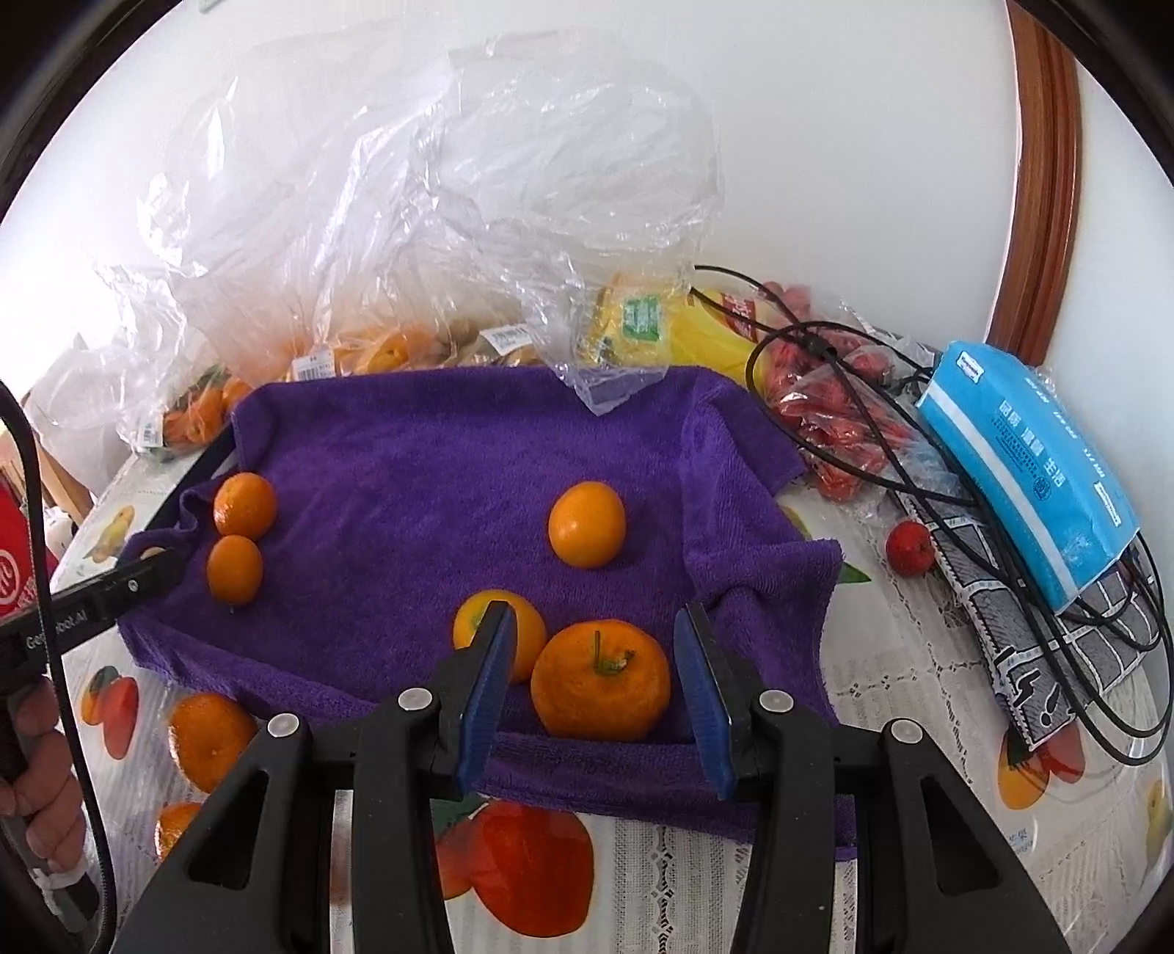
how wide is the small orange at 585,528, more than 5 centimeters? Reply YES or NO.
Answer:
NO.
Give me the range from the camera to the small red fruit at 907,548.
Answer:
~17.6 centimeters.
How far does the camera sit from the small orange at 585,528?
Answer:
~17.7 centimeters.
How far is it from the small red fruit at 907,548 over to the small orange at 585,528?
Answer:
~15.2 centimeters.
